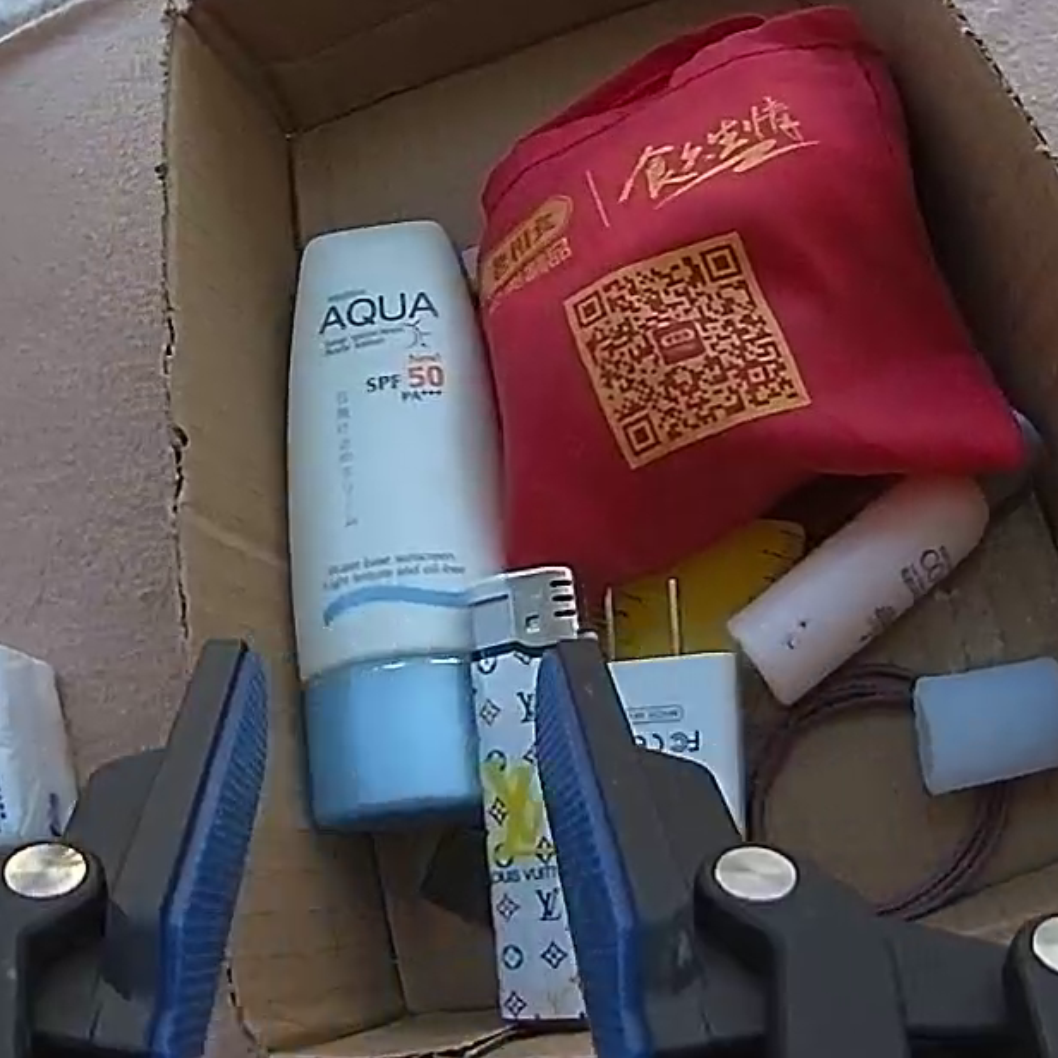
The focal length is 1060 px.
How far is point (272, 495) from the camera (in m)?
0.232
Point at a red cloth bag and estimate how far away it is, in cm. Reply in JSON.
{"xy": [711, 296], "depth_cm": 18.6}
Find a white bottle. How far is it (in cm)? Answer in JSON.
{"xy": [395, 528], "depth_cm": 21.0}
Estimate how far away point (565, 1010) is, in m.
0.154
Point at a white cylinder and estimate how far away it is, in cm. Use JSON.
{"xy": [997, 722], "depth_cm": 16.2}
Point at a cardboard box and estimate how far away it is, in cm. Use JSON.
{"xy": [358, 71], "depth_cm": 29.5}
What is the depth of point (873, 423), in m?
0.170
